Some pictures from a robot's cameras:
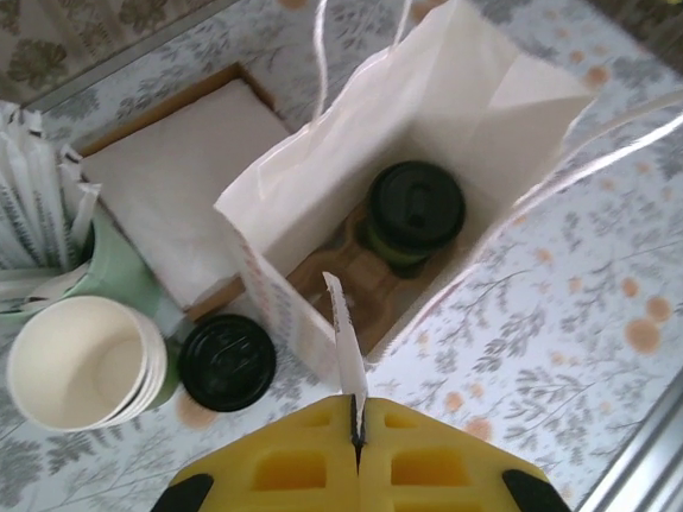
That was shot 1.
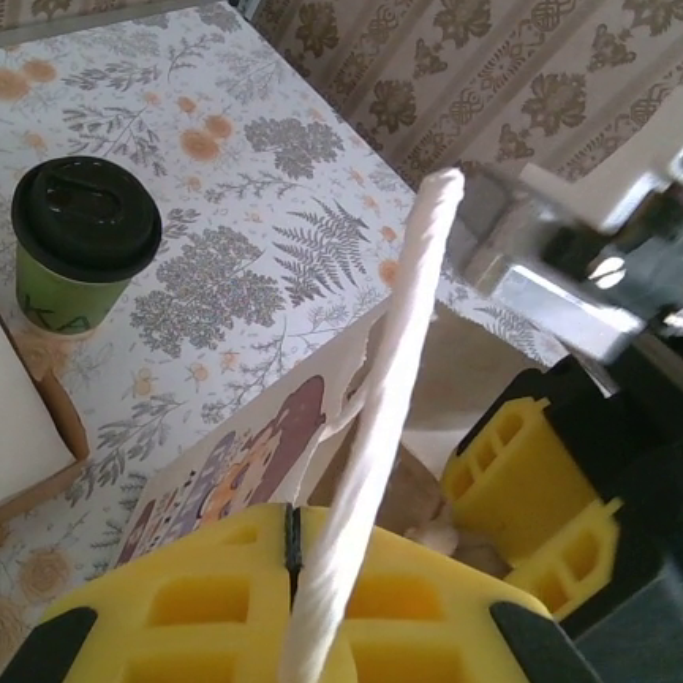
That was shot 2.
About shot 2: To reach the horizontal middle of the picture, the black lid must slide right.
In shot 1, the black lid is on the left.
